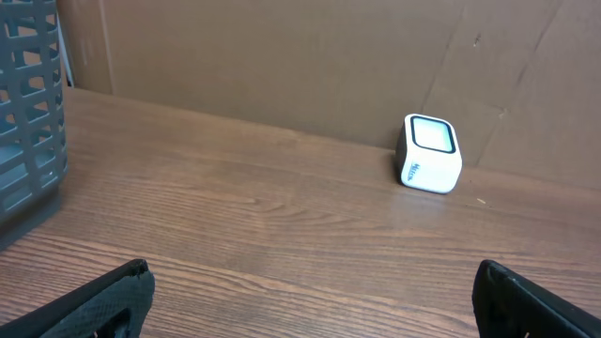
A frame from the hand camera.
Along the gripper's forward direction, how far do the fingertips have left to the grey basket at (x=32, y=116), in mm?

Ignoring sideways offset, the grey basket at (x=32, y=116) is ahead of the fingertips along the tool axis by 182 mm.

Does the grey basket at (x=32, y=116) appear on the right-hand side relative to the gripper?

Nope

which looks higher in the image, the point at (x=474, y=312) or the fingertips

In the image, the fingertips appear higher than the point at (x=474, y=312).

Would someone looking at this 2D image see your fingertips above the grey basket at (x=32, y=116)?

Nope.

